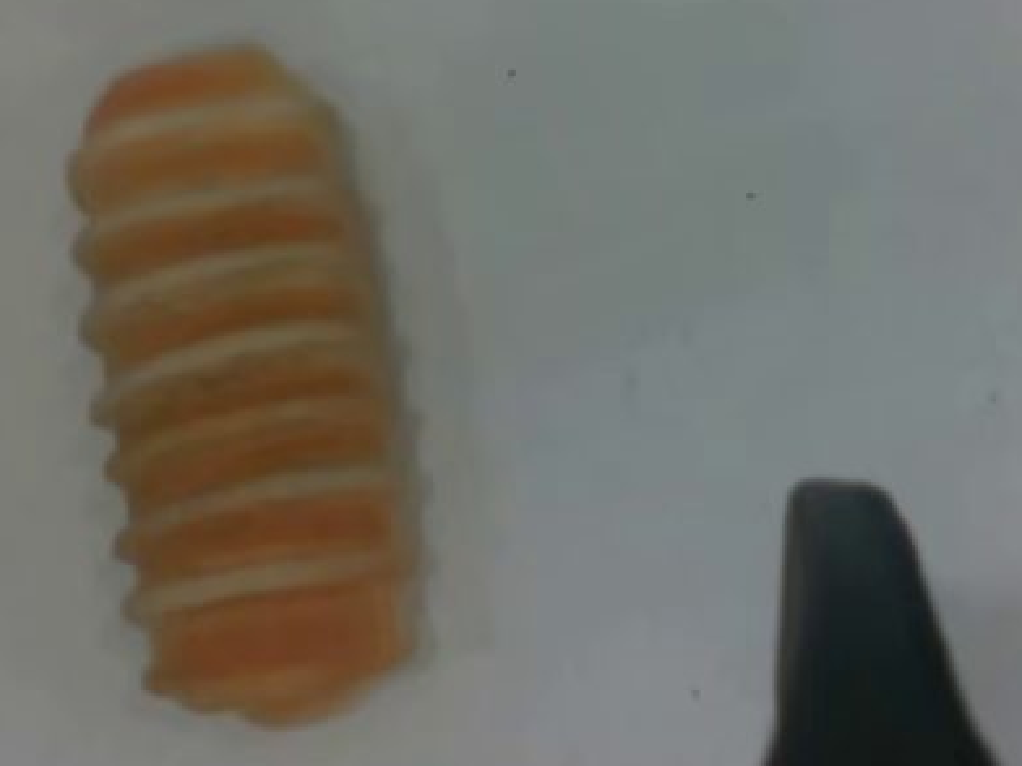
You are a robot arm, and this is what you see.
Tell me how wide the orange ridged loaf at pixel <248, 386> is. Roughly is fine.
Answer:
0.06 meters.
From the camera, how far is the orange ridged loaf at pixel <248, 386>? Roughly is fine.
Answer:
0.32 meters.
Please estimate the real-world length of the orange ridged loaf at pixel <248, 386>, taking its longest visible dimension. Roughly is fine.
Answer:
0.15 meters.
